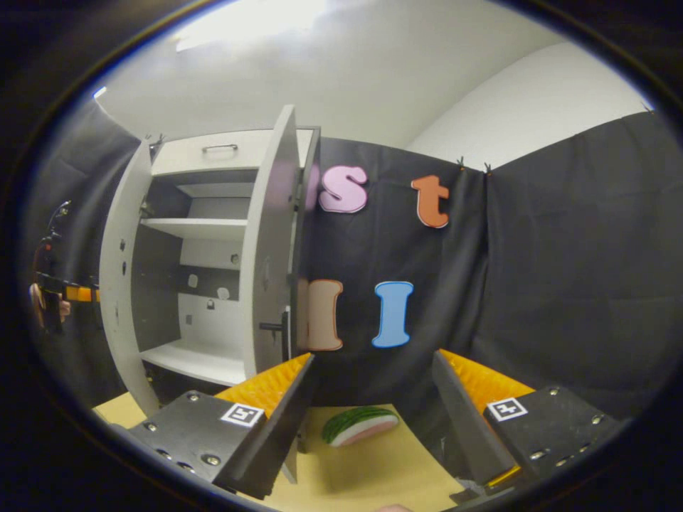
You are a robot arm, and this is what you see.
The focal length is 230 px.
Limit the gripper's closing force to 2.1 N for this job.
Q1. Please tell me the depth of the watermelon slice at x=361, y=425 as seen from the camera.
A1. Roughly 55.5 cm

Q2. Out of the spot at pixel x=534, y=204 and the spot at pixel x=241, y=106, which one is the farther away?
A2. The spot at pixel x=241, y=106

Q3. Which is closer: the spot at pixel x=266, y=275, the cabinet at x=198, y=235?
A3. The spot at pixel x=266, y=275

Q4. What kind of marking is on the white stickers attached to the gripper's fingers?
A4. The stickers have black-and-white square patterns that look like fiducial tags.

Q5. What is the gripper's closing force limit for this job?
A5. The closing force limit is 2.1 N.

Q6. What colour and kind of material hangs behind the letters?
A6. Black fabric curtain

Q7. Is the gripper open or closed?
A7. The gripper is open, with its two jaws spread wide apart.

